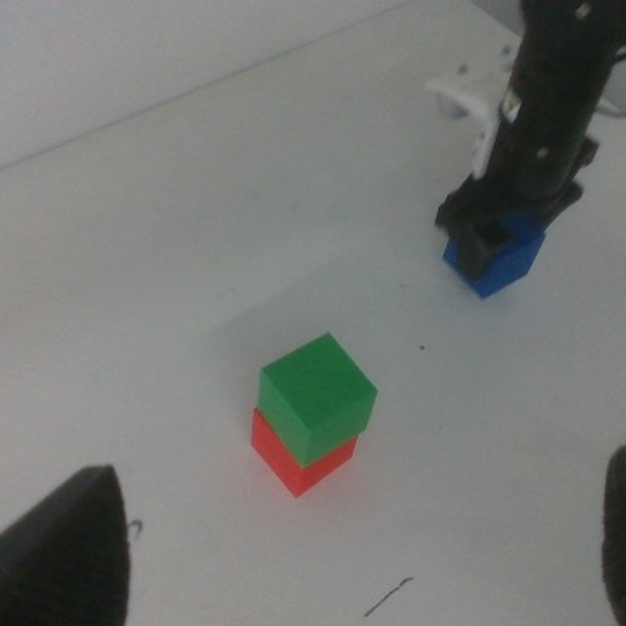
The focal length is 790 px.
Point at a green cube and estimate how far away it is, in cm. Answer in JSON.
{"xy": [315, 388], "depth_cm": 45.2}
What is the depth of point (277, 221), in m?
0.687
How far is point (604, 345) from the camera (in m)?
0.642
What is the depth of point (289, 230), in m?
0.681
